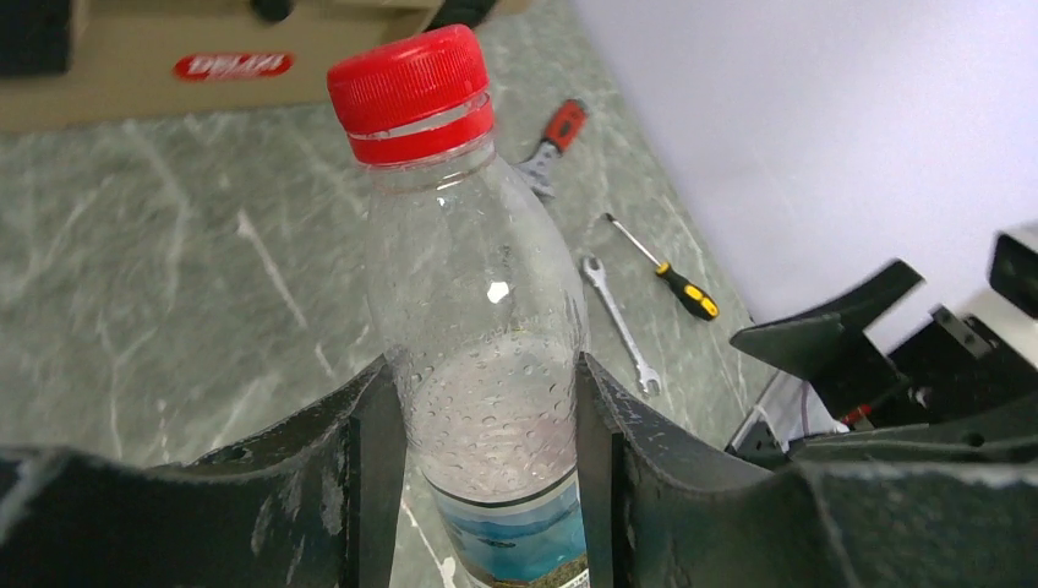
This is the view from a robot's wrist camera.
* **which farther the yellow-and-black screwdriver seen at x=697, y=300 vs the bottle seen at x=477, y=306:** The yellow-and-black screwdriver
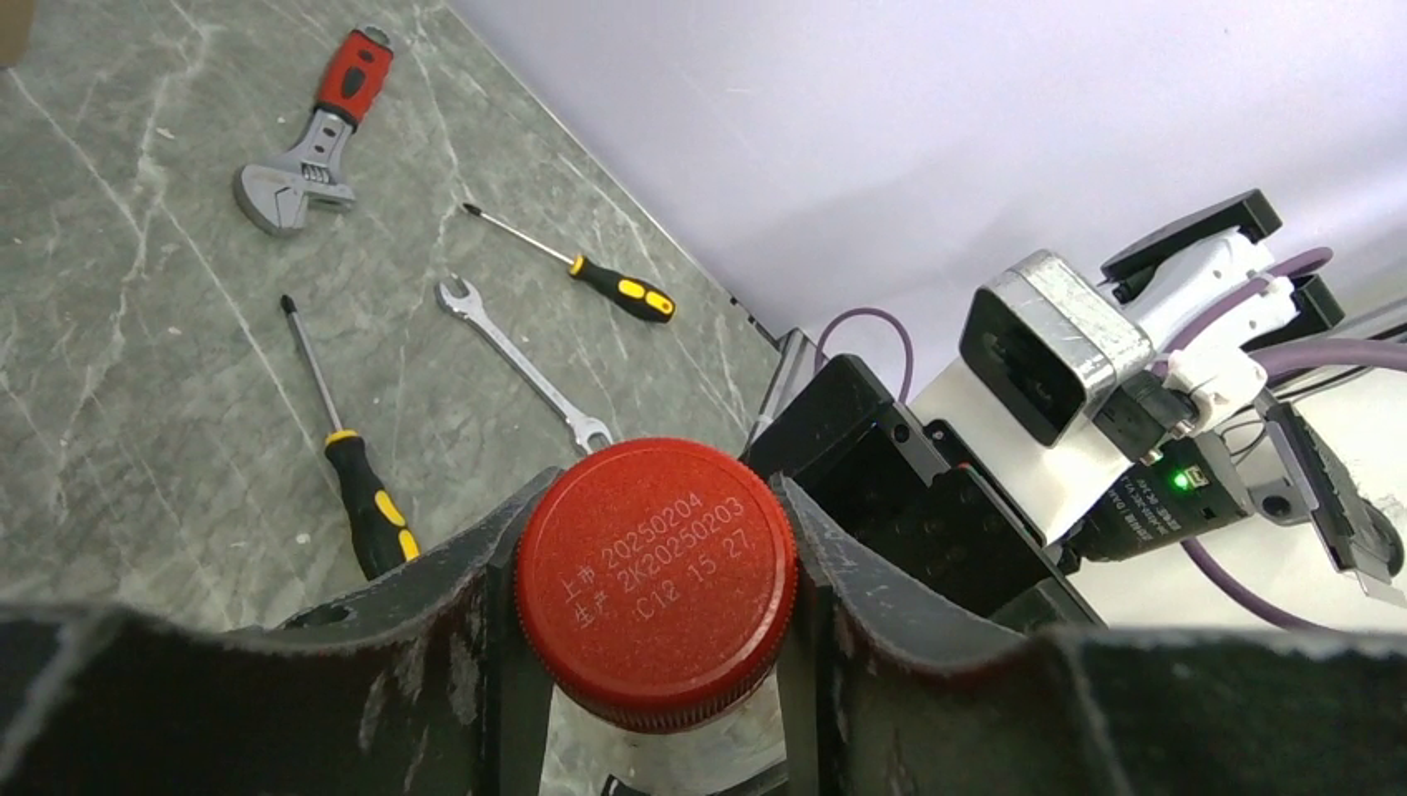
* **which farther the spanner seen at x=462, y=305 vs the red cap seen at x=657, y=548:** The spanner
